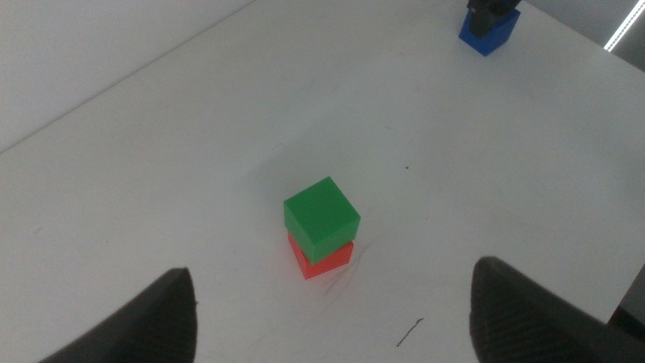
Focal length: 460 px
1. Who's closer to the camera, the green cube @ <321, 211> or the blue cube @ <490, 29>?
The green cube, it seems.
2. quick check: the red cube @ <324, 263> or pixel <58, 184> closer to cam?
The closer one is the red cube @ <324, 263>.
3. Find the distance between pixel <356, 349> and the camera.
I'd say 0.452 meters.
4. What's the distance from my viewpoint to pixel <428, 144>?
About 0.579 meters from the camera.
